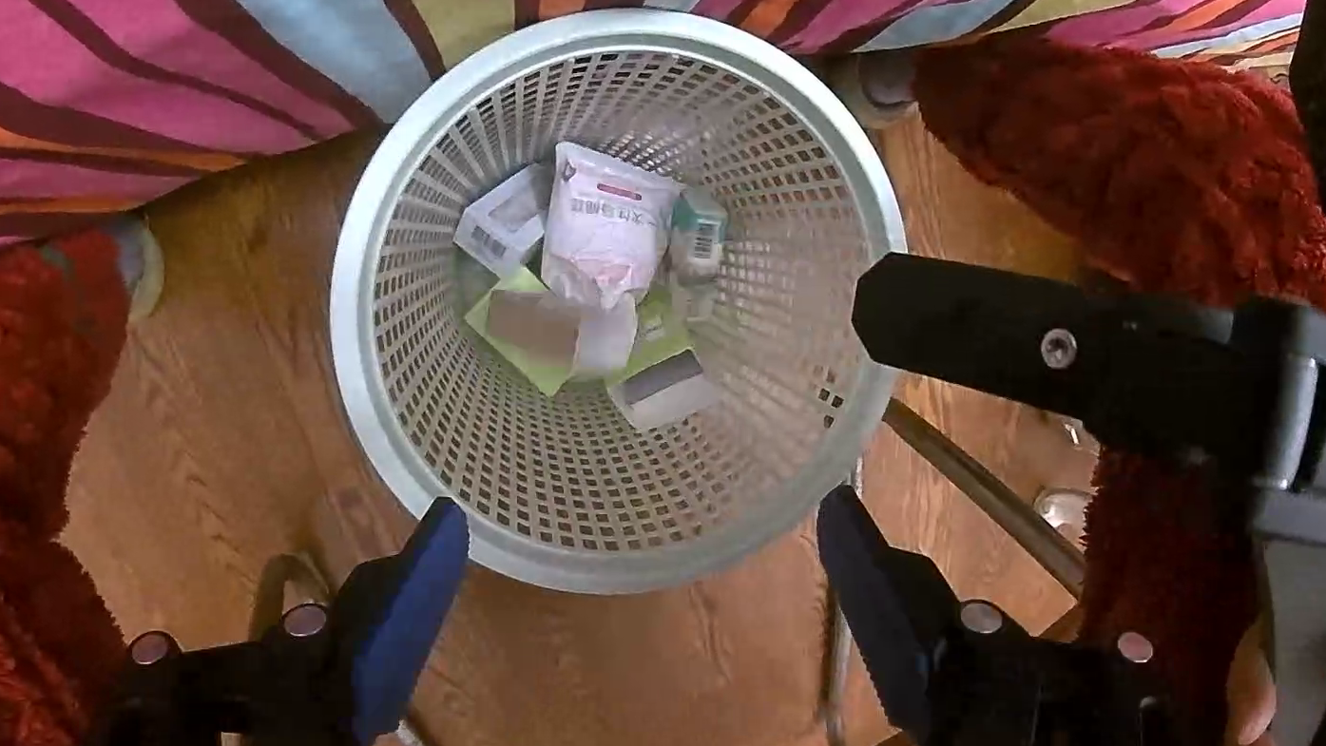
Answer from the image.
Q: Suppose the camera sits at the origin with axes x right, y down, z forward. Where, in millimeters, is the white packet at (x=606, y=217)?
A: -19, -85, 338
